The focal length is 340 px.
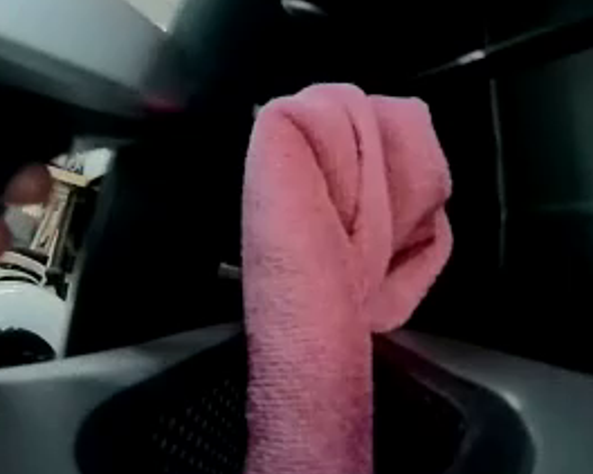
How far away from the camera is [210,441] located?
0.080m

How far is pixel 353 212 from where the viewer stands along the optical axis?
8.2 centimetres

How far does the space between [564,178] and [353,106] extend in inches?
10.01

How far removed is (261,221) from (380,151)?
0.036 m

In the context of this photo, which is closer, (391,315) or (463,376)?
(463,376)

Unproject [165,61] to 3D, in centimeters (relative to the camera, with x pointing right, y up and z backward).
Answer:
(-3.9, 4.8, -8.4)

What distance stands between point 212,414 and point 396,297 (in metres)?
0.057

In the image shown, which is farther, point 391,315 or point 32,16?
point 391,315

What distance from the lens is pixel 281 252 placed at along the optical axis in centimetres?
7.6

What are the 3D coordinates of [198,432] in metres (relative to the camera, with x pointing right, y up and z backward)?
(-0.022, -0.046, -0.076)

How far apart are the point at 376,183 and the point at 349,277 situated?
0.080ft

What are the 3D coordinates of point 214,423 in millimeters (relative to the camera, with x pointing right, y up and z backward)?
(-20, -46, -81)

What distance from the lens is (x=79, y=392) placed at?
2.08 inches

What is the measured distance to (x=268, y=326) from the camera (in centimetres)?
7.7

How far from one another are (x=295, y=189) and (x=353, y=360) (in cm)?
4.1

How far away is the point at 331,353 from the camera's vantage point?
0.246 feet

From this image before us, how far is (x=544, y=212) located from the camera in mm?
248

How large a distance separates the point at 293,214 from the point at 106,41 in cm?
6.2

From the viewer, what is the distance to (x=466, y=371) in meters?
0.068

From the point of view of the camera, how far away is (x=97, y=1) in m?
0.062
